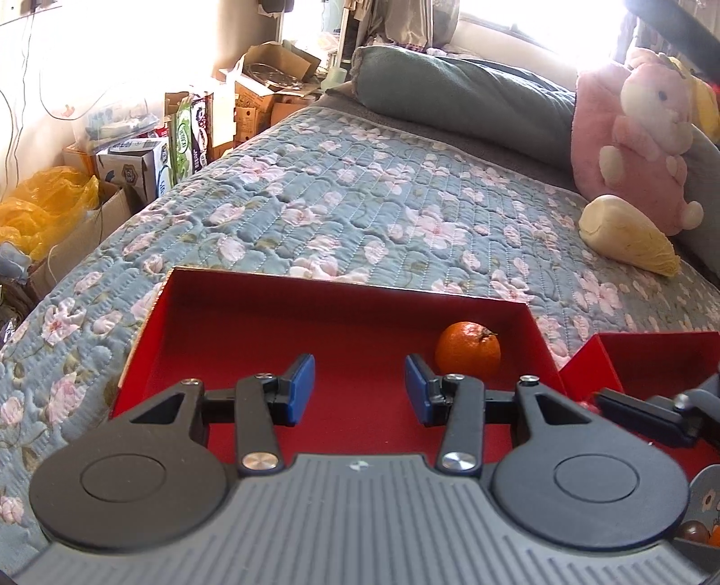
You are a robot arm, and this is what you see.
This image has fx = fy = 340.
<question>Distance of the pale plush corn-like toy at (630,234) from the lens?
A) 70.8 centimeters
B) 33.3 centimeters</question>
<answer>B</answer>
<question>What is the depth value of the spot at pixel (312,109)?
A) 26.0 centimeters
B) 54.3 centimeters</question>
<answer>B</answer>
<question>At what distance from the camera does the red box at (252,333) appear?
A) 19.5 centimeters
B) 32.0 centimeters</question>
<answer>A</answer>
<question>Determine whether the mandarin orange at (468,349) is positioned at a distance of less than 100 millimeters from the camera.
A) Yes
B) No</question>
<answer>B</answer>
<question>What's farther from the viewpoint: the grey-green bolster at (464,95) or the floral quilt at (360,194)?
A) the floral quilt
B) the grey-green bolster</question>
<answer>B</answer>
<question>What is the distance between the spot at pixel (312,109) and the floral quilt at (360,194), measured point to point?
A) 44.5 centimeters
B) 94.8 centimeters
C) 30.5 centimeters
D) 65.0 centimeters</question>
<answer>C</answer>
